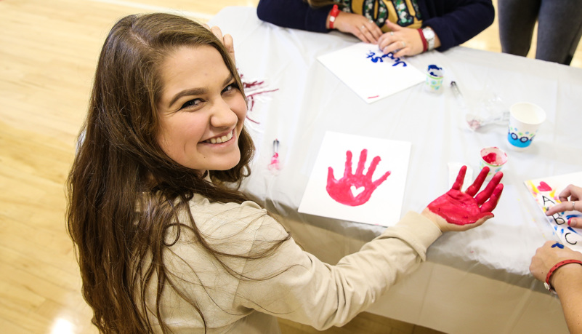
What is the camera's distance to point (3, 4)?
133 inches

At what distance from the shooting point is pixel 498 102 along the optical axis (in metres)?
1.25

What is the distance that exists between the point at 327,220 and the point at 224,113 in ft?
1.27

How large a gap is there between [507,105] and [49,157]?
6.68 ft

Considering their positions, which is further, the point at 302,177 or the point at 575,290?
the point at 302,177

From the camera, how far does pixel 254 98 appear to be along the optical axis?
1.33 metres

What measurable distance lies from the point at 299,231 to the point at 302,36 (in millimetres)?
790

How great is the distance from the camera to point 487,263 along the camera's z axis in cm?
92

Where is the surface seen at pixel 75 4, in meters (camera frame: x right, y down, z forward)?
(-1.67, -1.26, 3.33)

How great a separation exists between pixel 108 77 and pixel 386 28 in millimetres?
1102

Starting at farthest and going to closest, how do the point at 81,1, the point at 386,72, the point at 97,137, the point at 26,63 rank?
1. the point at 81,1
2. the point at 26,63
3. the point at 386,72
4. the point at 97,137

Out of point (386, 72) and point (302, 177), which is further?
point (386, 72)

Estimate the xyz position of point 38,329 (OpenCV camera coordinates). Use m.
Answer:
(-0.90, 0.58, 1.53)

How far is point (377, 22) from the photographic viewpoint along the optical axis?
5.14 ft

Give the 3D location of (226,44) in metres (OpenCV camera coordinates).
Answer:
(-0.18, -0.34, 1.18)

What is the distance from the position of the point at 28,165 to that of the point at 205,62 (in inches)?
68.7

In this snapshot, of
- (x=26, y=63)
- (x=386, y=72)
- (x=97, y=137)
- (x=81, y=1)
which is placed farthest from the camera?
(x=81, y=1)

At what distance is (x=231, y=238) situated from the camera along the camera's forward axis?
73 cm

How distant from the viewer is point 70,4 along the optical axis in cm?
334

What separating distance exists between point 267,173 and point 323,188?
151mm

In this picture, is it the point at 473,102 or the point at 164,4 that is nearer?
the point at 473,102

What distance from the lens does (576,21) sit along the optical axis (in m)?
1.61

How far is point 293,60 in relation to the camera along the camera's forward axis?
1459 millimetres
